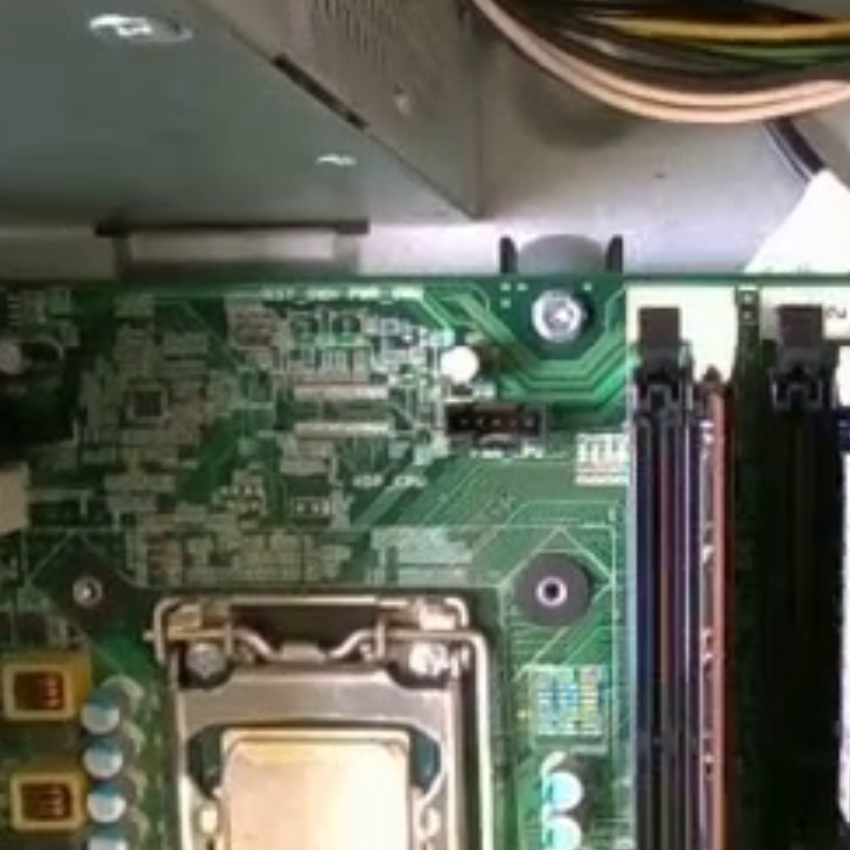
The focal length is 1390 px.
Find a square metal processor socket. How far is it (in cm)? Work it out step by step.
Pixel: (316, 830)
Endpoints: (222, 827), (411, 827)
Apparent size = 411 - 222 = 189 px
Actual size ≈ 3.0 cm
Depth = focal length × actual size / apparent size = 1390 × 3.0 / 189 = 22.1 cm
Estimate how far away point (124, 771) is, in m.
0.224
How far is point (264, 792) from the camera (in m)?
0.221
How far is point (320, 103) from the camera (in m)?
0.116
